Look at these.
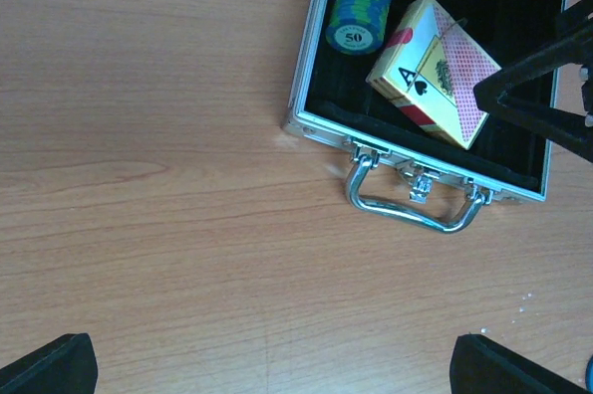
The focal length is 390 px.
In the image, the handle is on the right.
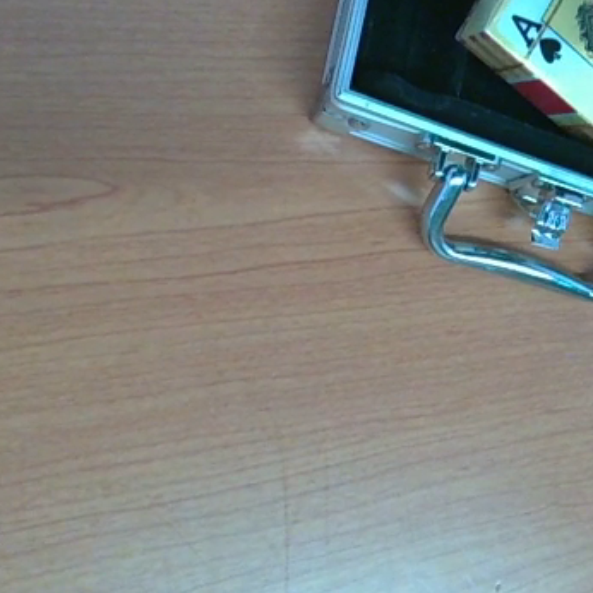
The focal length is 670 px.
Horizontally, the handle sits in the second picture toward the right.
